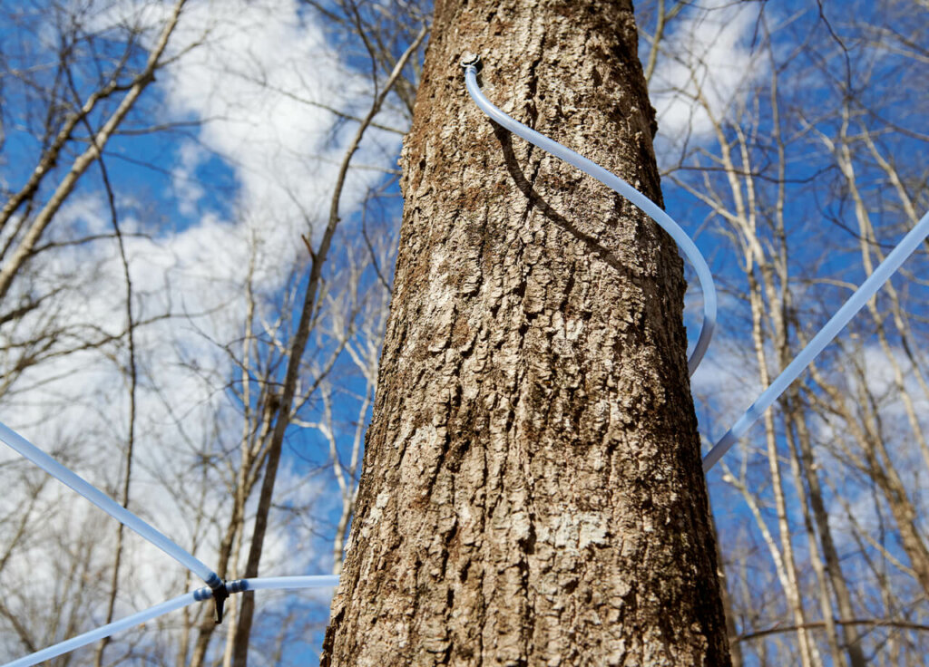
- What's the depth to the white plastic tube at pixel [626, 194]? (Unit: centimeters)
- Roughly 61.2 cm.
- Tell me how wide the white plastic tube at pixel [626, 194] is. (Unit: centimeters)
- Close to 0.9 cm.
